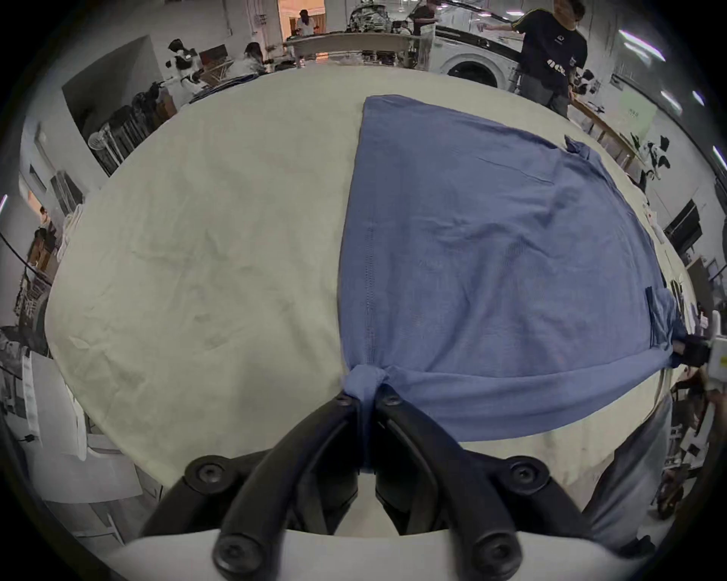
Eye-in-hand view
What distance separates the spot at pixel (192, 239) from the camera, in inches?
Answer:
6.3in
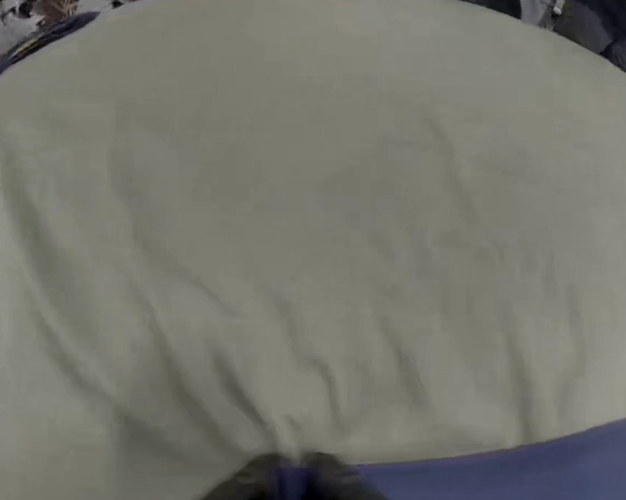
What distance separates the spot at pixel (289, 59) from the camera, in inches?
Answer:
9.6in
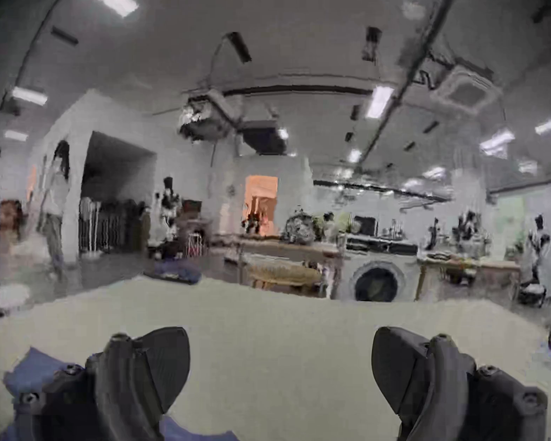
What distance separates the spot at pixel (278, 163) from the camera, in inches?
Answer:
259.5in
